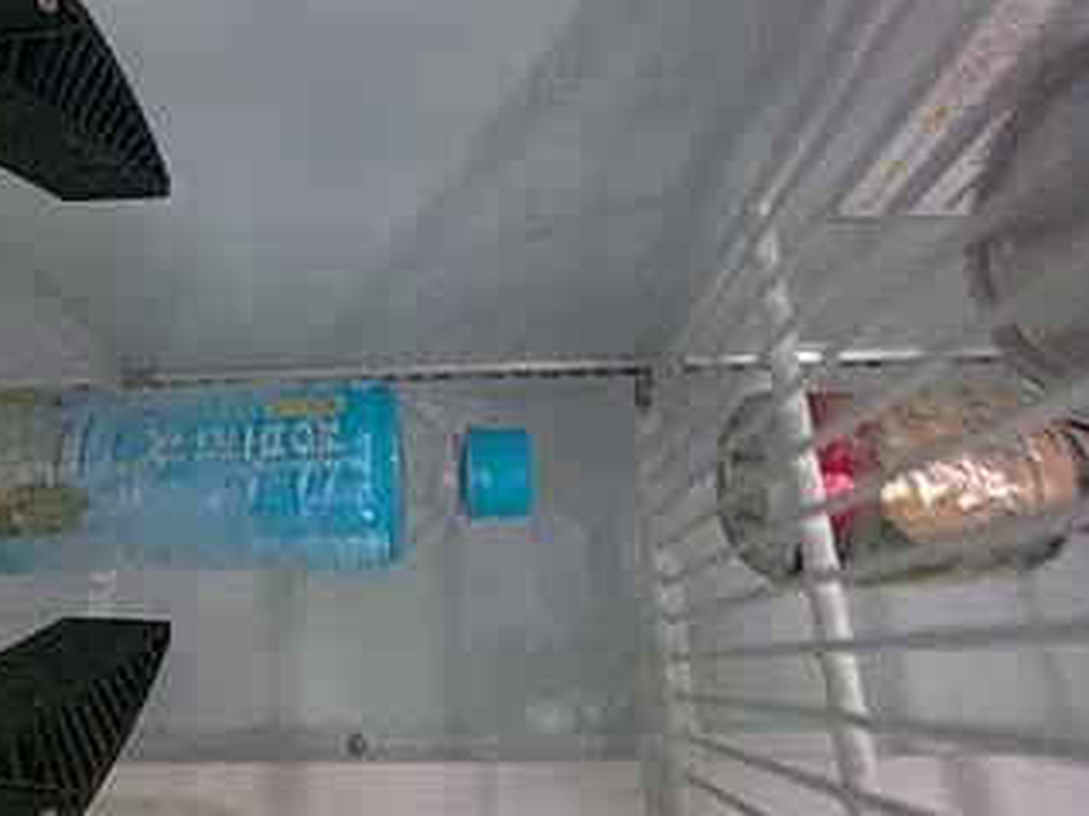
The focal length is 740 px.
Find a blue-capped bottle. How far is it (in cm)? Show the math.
Pixel: (288, 479)
Edges: (210, 395), (212, 566)
Size in pixels = sqrt((212 - 210)^2 + (566 - 395)^2) = 171 px
Actual size ≈ 5.4 cm
Depth = focal length * actual size / size in pixels = 740 * 5.4 / 171 = 23.4 cm
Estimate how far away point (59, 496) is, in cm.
22.5
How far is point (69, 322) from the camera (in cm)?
33.1
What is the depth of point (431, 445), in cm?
24.2
